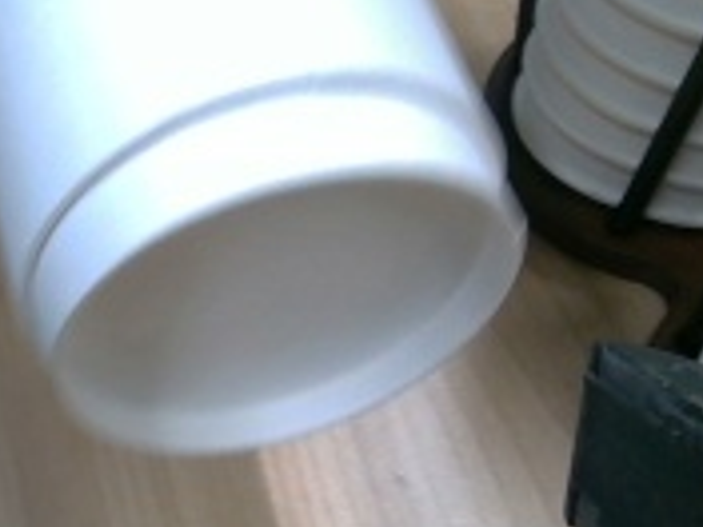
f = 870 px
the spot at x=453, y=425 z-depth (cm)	22.2
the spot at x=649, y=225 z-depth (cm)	24.8
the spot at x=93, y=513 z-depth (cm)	20.1
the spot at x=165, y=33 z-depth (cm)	9.5
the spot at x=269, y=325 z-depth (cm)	11.7
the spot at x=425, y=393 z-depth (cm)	22.7
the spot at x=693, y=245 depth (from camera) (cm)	24.5
